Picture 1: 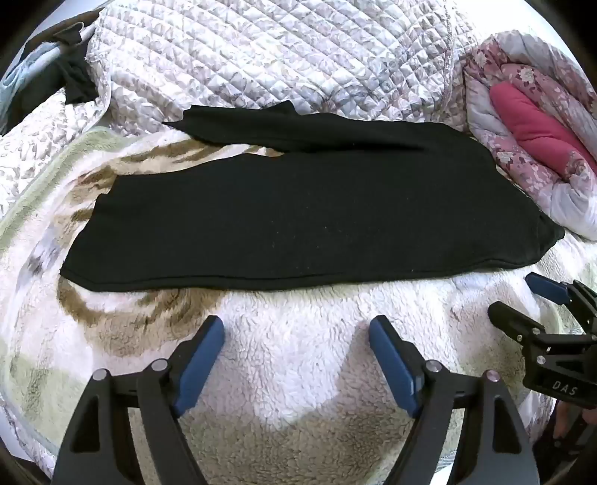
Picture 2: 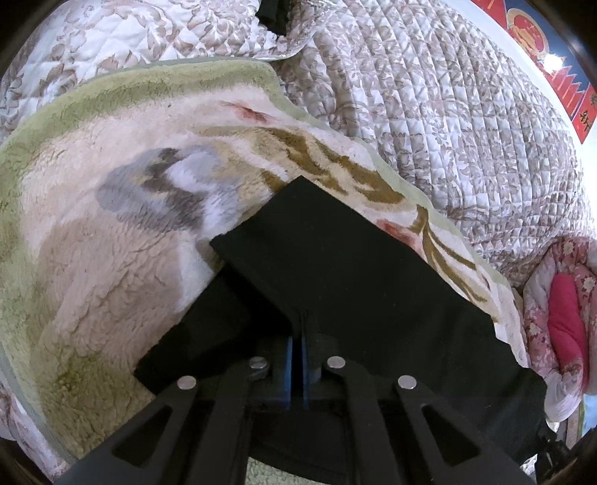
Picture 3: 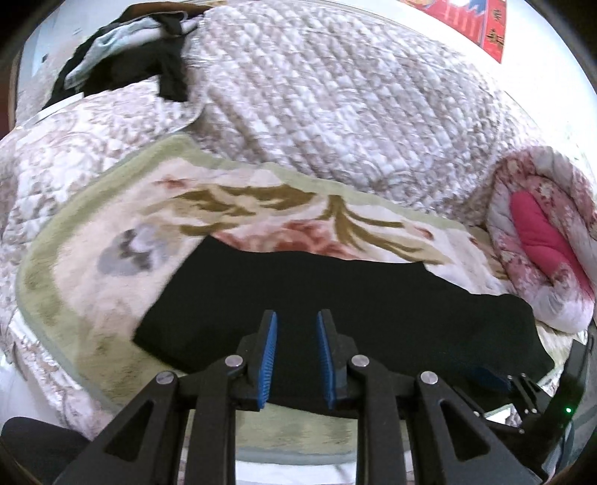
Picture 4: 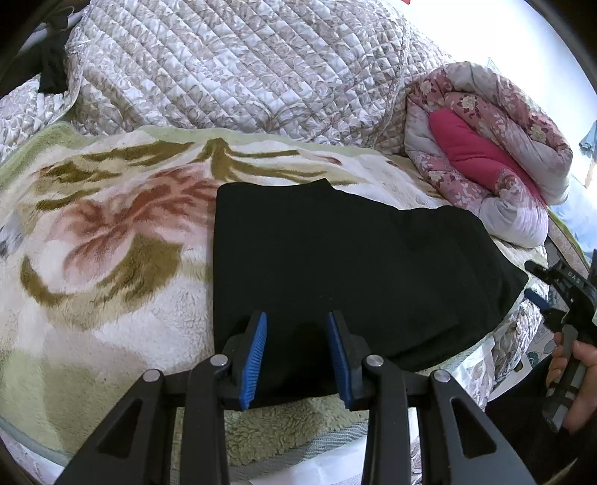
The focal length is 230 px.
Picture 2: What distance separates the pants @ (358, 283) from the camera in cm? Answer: 15.6cm
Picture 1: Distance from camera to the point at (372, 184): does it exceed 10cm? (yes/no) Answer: yes
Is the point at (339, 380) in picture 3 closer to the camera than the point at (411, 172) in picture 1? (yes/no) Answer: yes
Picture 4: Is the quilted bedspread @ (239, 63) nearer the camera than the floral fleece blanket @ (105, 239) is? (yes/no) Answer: no
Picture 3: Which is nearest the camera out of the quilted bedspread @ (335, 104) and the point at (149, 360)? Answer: the point at (149, 360)
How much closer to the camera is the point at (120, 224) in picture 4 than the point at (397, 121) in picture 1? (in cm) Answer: 20.0cm
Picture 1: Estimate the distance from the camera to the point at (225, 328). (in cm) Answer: 11.5cm
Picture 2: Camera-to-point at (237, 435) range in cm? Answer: 4.4cm
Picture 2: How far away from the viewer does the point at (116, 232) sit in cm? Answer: 8.6cm
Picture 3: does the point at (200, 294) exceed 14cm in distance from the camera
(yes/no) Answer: yes
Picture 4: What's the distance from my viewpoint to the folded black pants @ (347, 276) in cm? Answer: 16.8cm
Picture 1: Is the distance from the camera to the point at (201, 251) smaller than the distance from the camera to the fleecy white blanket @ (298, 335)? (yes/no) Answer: no
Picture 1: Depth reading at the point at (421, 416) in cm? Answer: 4.7cm
